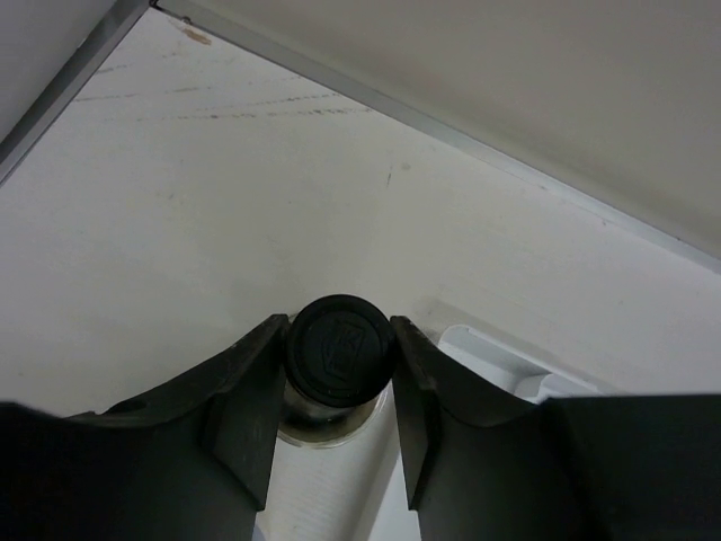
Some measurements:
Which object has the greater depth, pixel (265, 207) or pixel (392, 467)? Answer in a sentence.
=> Seen from the camera, of pixel (265, 207) and pixel (392, 467) the further one is pixel (265, 207).
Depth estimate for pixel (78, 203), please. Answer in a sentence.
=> From the viewpoint of this photo, pixel (78, 203) is 369 mm away.
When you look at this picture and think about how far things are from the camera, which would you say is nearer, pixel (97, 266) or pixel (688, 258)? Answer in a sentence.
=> Looking at pixel (97, 266) and pixel (688, 258), what sits nearer the lens is pixel (97, 266).
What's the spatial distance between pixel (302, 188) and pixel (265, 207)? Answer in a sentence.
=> The distance separating pixel (302, 188) and pixel (265, 207) is roughly 39 mm.
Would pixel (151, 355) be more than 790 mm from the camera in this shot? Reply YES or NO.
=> NO
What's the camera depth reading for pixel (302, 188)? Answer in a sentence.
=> Pixel (302, 188) lies at roughly 406 mm from the camera.
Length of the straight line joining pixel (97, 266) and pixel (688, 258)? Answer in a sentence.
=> The Euclidean distance from pixel (97, 266) to pixel (688, 258) measures 571 mm.
